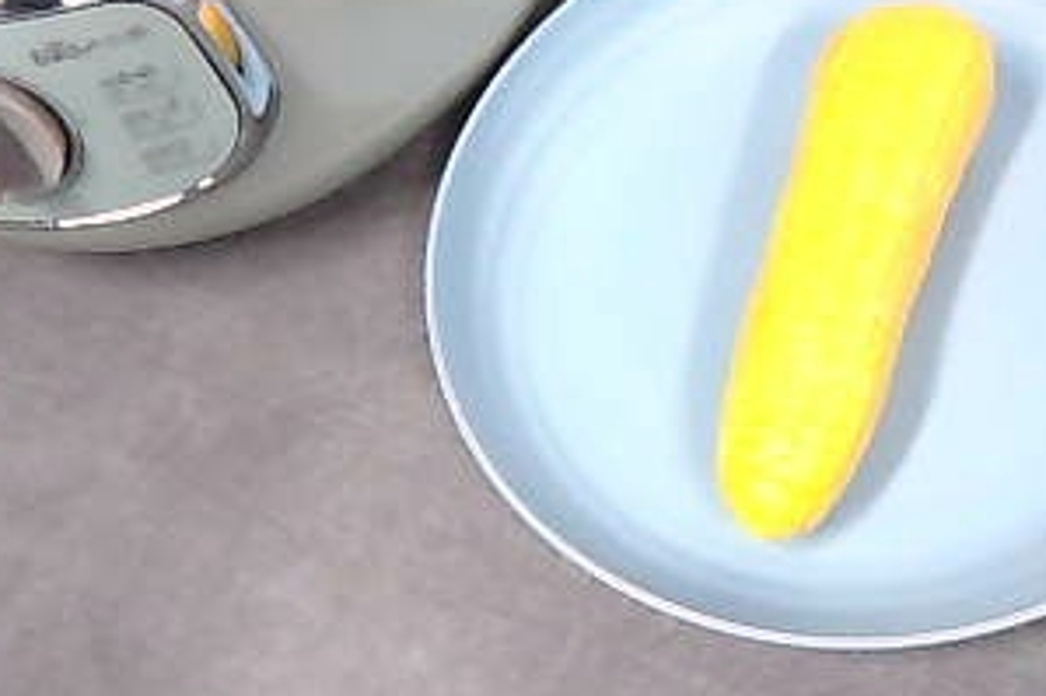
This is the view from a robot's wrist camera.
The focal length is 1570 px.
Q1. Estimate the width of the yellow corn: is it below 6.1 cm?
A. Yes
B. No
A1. A

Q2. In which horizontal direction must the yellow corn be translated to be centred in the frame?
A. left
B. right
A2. A

